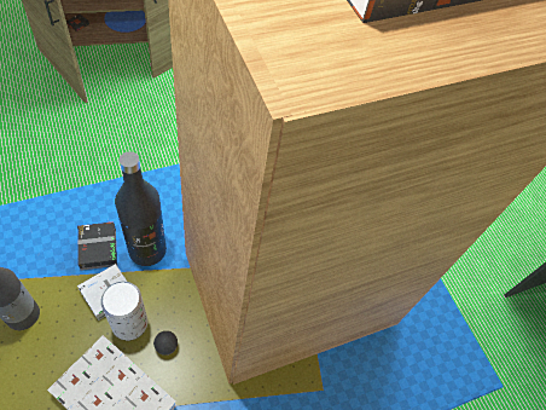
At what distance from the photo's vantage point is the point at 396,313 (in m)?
0.930

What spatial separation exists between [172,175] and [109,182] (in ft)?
0.444

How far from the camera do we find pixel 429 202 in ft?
1.758

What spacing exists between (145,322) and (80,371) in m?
0.134

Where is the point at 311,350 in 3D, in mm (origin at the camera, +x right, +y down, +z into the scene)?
(67, 258, 917)

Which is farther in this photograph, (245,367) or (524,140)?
(245,367)

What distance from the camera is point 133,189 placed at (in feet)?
2.715

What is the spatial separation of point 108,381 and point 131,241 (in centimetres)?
24.4

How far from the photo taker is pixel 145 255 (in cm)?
98.0

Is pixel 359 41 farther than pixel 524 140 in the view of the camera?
No

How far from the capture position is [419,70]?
1.202 ft

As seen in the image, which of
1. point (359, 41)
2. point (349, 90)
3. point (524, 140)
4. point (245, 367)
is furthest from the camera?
point (245, 367)

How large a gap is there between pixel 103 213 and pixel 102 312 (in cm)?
22.9

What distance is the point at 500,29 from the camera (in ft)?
1.318

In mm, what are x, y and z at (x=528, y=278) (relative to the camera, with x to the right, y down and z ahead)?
(933, 270, 1900)

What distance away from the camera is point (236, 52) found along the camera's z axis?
364 mm

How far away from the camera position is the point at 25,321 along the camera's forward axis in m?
0.903
